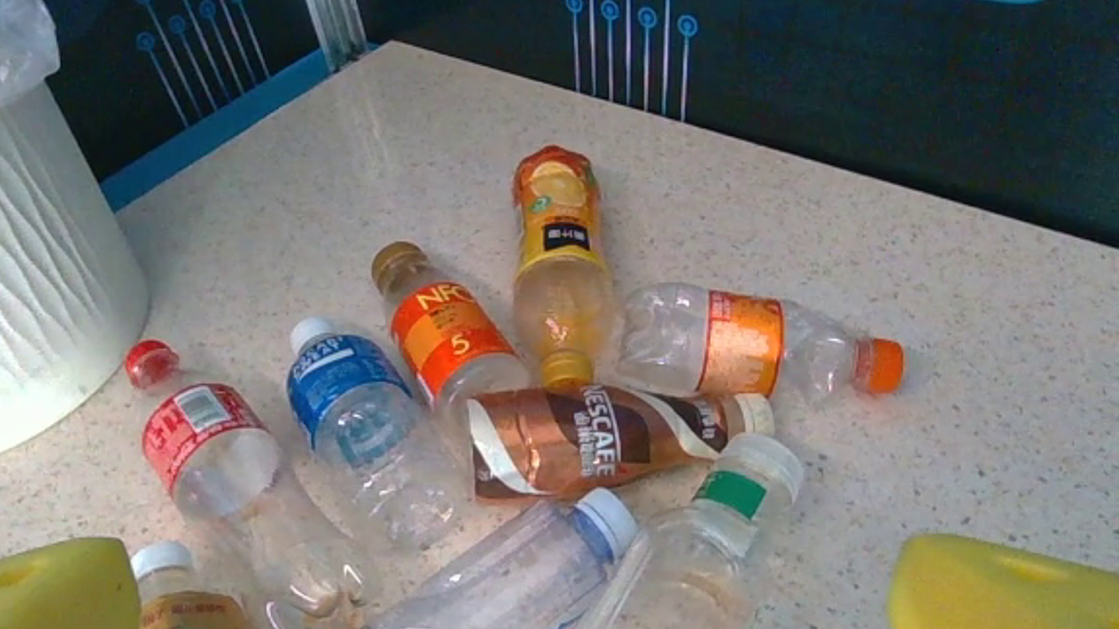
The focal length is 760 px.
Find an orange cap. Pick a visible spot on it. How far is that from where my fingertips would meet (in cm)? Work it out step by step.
Where the fingertips would meet: at (510, 575), depth ≈ 9.3 cm
Orange cap: at (878, 357), depth ≈ 41.8 cm
Forward = object depth − fingertip depth = 41.8 − 9.3 = 32.5 cm
Right of the fingertips ≈ 20.8 cm
Down from the fingertips ≈ 0.1 cm
Distance = √(forward² + right² + down²) = √(32.5² + 20.8² + 0.1²) = 38.6 cm
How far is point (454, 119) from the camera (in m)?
0.71
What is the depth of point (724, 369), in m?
0.42
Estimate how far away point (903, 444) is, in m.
0.41
